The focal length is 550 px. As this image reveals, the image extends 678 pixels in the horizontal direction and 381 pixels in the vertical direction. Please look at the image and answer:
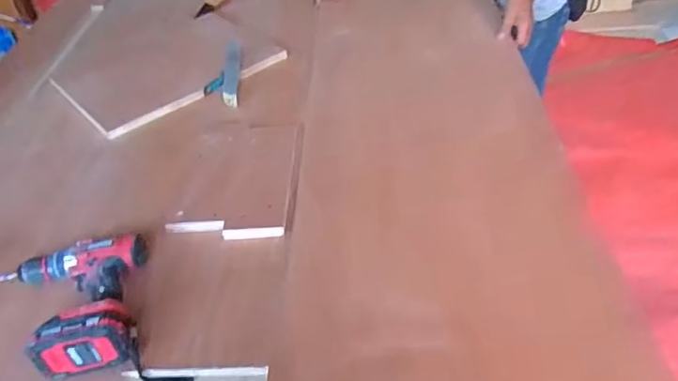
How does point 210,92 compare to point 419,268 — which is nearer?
point 419,268

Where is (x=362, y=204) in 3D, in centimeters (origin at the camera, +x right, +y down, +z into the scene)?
(3.8, 2.2, 91.0)

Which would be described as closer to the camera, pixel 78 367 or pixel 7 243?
pixel 78 367

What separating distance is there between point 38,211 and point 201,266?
36.0 cm

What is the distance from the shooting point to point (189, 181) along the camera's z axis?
101.2cm

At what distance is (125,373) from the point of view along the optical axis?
28.64 inches

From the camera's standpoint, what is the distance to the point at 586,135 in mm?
2093

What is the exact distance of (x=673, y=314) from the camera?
159.4 cm

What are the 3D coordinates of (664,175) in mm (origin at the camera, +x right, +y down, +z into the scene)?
(1122, -50, 1908)

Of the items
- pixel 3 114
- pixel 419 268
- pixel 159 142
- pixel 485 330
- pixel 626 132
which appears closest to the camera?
pixel 485 330

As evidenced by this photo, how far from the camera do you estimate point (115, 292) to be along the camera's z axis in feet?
2.597

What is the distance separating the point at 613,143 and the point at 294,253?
164.5 cm

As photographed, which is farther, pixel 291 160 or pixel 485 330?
pixel 291 160

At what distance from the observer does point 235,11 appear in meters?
1.552

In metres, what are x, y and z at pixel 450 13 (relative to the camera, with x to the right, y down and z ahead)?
(0.264, -0.419, 1.310)

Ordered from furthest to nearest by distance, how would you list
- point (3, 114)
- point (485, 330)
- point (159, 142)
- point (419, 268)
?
point (3, 114) → point (159, 142) → point (419, 268) → point (485, 330)

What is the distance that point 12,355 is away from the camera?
77.1 centimetres

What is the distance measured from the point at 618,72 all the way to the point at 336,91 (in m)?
1.753

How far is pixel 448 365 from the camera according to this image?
65.1 centimetres

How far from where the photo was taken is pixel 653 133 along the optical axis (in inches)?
83.07

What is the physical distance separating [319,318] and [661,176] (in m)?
1.662

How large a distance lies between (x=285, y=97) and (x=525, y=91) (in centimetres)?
48.4

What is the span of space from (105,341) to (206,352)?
5.11 inches
